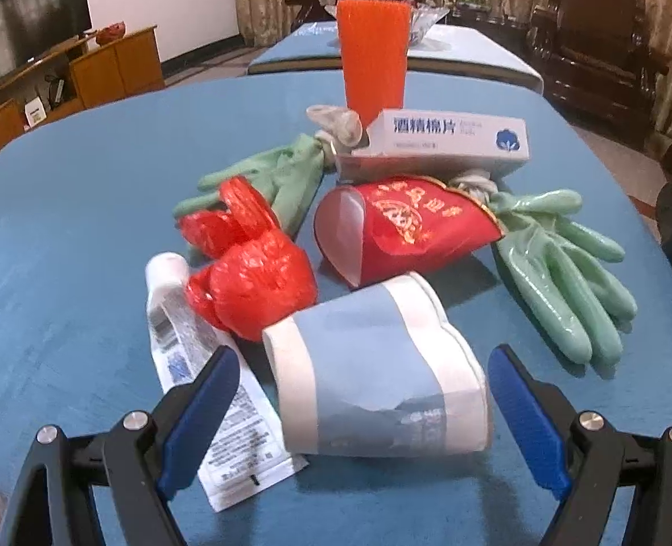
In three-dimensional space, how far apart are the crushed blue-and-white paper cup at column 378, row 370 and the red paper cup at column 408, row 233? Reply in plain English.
Between the crushed blue-and-white paper cup at column 378, row 370 and the red paper cup at column 408, row 233, the distance is 0.069 m.

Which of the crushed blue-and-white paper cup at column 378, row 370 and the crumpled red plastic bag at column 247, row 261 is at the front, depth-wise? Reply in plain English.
Comparing how far the crushed blue-and-white paper cup at column 378, row 370 and the crumpled red plastic bag at column 247, row 261 are from the camera, the nearer is the crushed blue-and-white paper cup.

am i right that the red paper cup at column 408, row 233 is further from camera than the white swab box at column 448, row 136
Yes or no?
No.

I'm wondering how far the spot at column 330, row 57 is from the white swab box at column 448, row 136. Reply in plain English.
The actual distance between the white swab box at column 448, row 136 and the spot at column 330, row 57 is close to 0.475 m.

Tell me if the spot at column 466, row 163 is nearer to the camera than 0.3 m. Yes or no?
Yes.

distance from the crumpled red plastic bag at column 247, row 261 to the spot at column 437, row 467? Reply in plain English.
Straight-line distance, the crumpled red plastic bag at column 247, row 261 to the spot at column 437, row 467: 0.118 m.

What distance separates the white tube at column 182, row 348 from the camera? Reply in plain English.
From the lens, the white tube at column 182, row 348 is about 0.160 m away.

